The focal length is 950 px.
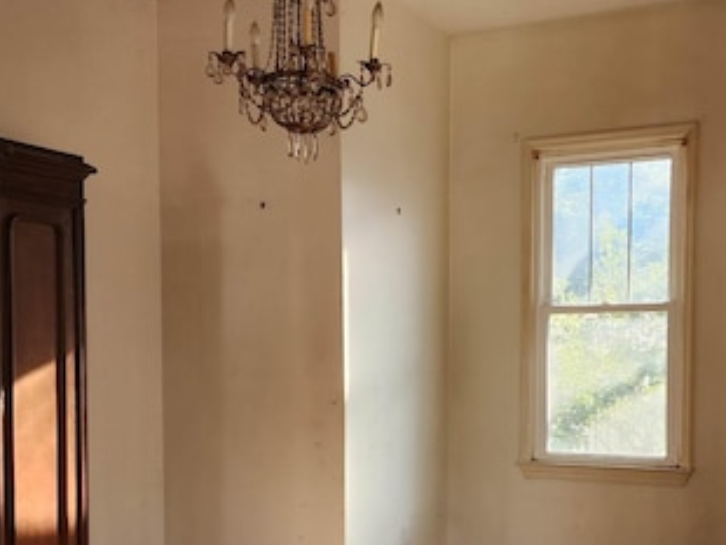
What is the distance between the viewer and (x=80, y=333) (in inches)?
157

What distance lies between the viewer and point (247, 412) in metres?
4.86

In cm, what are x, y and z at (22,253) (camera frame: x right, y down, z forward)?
(-126, -5, 378)

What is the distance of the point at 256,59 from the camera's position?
3.32 metres

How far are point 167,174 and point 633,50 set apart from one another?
254 centimetres

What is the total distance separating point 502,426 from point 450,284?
891 millimetres

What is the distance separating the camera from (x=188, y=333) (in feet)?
16.6

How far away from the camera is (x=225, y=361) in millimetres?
4945

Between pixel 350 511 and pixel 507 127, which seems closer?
pixel 350 511

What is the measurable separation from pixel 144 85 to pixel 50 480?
7.13 feet

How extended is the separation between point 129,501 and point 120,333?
0.85m

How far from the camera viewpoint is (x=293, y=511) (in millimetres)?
4691

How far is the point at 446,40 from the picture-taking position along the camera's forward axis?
18.6ft

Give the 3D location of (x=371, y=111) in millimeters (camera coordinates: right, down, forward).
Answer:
(55, -797, 4928)

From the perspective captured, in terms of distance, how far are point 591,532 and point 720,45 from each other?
2.69 metres

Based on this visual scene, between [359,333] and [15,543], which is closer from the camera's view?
[15,543]

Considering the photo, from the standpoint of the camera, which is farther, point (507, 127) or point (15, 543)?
point (507, 127)

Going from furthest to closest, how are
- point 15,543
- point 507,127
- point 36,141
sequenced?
point 507,127 → point 36,141 → point 15,543

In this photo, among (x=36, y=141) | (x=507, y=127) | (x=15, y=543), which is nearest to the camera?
(x=15, y=543)

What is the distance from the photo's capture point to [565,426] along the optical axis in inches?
206

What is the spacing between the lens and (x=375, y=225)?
4.93 metres

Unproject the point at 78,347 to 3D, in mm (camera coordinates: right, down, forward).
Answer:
(-1130, 313, 3987)

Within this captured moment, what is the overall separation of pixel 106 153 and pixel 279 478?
1784mm
